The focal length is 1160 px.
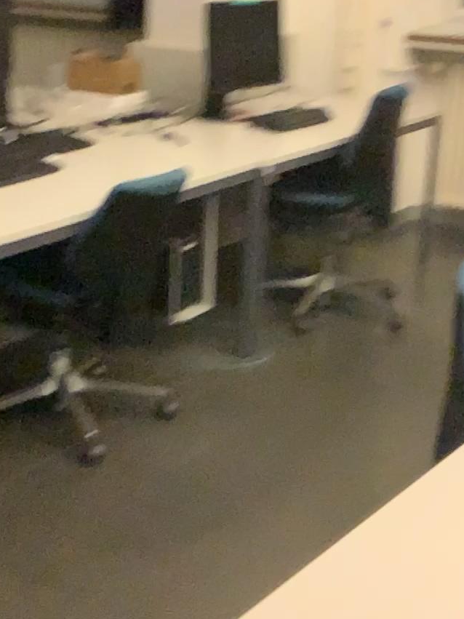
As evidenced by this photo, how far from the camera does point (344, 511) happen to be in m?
3.20

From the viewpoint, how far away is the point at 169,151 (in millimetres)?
3980

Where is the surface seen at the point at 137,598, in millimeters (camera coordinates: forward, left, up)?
(2721, 219, -665)

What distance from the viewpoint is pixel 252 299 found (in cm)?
473

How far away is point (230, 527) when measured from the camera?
3.06 metres

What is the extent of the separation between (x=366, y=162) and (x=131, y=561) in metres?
2.12

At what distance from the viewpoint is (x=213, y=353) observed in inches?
166

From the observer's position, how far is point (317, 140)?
4448mm

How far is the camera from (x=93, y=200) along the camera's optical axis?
10.5 feet

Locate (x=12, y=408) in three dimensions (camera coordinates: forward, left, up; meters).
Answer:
(3.58, 0.68, -0.30)

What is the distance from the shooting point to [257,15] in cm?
488

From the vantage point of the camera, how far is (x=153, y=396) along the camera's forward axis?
3.84m

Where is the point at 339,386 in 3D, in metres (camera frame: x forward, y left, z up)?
(4.03, -0.36, -0.26)
